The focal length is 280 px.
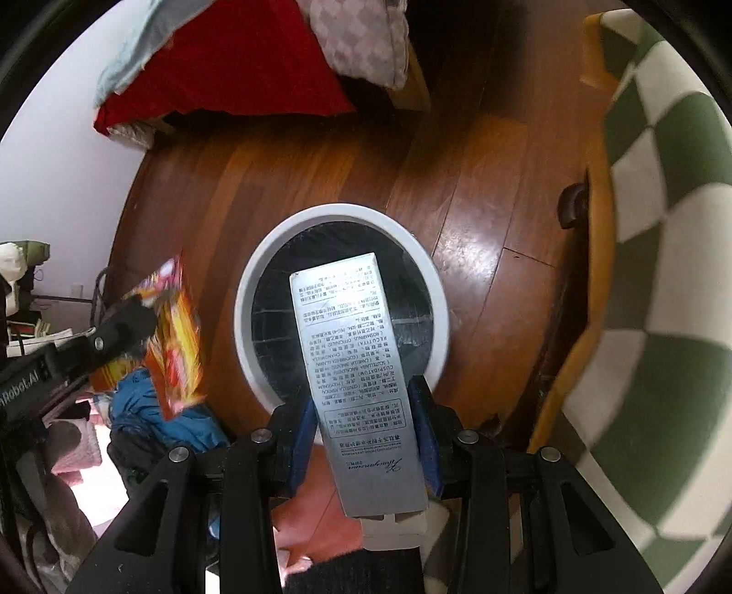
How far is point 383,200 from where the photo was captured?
1.795ft

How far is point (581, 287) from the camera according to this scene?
35.2 centimetres

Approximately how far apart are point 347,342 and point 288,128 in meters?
0.803

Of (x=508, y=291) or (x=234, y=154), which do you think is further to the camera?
(x=234, y=154)

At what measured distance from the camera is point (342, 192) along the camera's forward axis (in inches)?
23.03

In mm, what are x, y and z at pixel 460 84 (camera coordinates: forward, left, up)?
(488, -229, 540)

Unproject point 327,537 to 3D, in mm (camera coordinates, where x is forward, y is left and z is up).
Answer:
(547, 94, -586)

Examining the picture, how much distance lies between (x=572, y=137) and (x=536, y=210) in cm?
22.4

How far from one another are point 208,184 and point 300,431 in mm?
990

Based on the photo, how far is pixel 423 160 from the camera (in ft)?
1.700

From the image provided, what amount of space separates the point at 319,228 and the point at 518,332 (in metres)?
0.369

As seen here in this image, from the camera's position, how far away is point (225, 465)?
63mm

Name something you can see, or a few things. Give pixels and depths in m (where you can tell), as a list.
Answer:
- bin (249, 292): 0.319 m
- box (361, 389): 0.104 m
- checked green-and-white rug (663, 273)
- wrapper (174, 338)

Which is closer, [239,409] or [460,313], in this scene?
[460,313]

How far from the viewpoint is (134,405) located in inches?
20.97

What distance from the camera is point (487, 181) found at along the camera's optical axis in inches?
18.41

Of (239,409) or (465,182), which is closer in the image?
(465,182)

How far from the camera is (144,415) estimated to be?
536 mm
